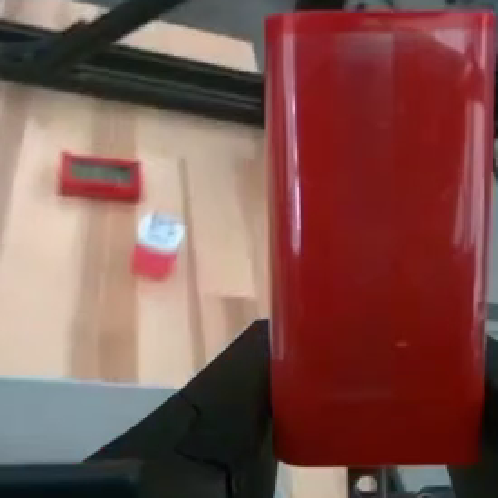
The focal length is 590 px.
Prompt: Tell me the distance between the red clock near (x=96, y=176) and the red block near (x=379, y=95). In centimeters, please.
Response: 42.1 centimeters

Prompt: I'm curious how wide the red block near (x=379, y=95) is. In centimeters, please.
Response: 2.8 centimeters

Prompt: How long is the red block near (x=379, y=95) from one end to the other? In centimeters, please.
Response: 6.1 centimeters

